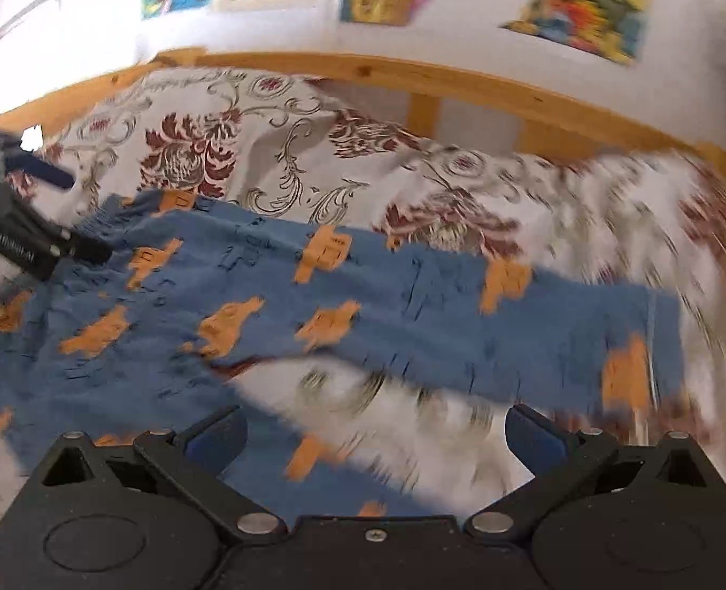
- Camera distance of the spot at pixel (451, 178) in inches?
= 20.7
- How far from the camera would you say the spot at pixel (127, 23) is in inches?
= 29.3
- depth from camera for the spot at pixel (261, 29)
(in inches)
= 26.4
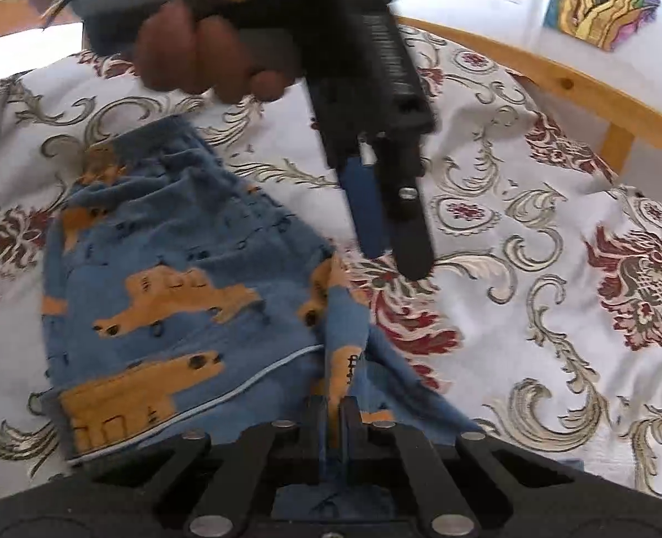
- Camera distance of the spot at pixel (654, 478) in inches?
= 6.4
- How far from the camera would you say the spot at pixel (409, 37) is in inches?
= 20.8
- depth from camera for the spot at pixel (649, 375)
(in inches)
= 9.5
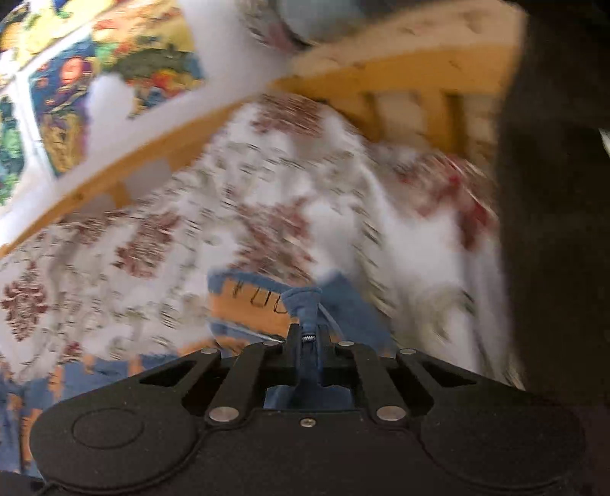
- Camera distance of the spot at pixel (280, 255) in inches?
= 12.2
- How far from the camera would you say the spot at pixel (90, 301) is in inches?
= 15.4
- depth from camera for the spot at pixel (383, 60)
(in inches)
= 12.6
